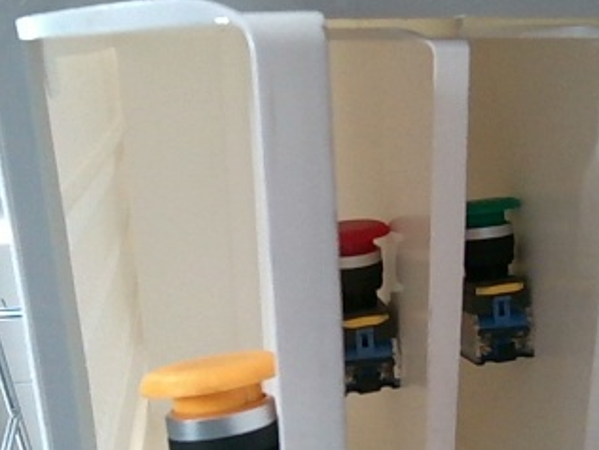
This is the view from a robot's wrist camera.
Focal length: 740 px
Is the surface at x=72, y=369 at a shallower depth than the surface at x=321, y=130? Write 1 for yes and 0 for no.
0
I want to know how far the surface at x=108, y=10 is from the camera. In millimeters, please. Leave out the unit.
181
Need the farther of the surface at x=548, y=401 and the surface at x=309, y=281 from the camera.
surface at x=548, y=401
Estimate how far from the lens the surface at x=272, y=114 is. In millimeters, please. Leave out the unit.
131
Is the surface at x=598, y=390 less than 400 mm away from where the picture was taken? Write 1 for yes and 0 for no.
1
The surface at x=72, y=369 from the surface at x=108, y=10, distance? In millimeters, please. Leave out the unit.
116
